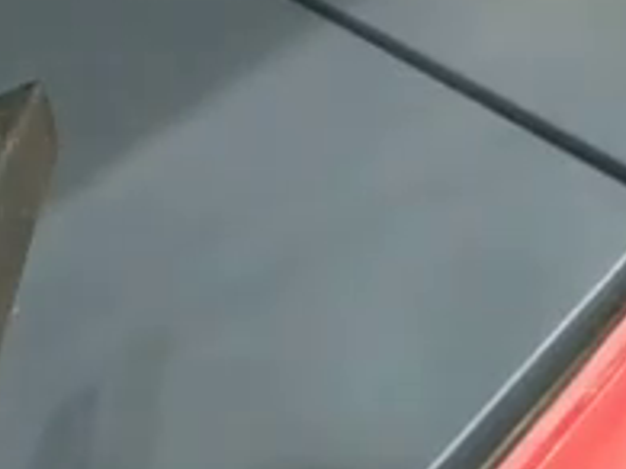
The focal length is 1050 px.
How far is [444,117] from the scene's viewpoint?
295mm

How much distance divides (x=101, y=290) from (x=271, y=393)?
50 millimetres

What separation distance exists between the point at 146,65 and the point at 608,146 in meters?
0.136

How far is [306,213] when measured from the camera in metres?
0.270

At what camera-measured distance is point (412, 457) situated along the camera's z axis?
0.749 feet

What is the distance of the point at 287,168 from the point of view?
0.281 metres

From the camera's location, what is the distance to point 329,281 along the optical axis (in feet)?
0.841

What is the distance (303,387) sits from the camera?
237 millimetres

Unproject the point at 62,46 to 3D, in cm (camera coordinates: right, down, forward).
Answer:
(-7.5, -5.7, 31.6)

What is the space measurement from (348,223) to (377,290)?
23 millimetres

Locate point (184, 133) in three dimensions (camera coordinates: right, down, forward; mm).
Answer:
(-35, -28, 290)

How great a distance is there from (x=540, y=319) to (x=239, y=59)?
0.122m

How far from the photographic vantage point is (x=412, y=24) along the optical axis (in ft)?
1.043

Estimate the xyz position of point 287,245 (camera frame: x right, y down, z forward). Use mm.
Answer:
(-6, 3, 264)

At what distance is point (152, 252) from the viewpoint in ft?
0.859

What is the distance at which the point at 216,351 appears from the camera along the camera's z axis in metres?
0.243
